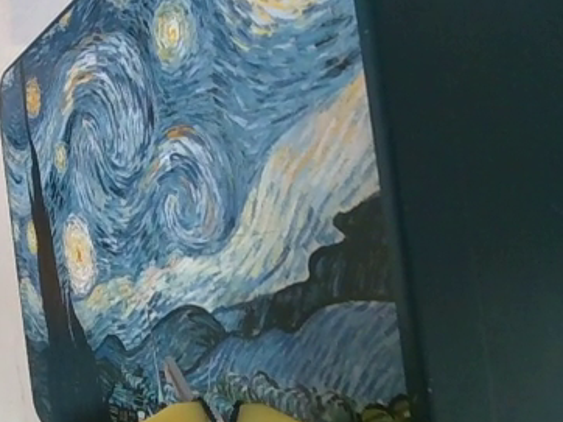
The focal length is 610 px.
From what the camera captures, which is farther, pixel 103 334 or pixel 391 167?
pixel 103 334

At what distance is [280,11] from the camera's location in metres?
0.096

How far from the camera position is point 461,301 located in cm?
9.0

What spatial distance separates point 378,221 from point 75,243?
0.107m

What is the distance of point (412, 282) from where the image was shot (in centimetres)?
8.4

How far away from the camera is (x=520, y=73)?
107 mm

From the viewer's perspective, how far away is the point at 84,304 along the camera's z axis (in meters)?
0.164

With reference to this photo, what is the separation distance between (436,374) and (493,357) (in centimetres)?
1.4

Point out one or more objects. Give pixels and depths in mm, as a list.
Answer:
- key [176,380]: 130 mm

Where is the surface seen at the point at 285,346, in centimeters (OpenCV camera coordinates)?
(0.1, 2.2, 10.2)

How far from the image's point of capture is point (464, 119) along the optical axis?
0.095 m

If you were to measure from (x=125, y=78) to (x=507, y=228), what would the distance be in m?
0.086

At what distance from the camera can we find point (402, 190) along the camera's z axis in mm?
84

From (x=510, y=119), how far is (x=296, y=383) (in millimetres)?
56

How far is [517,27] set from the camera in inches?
4.26

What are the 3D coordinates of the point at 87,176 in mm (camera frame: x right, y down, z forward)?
(-50, -9, 155)

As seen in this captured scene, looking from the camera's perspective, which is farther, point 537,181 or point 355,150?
point 537,181
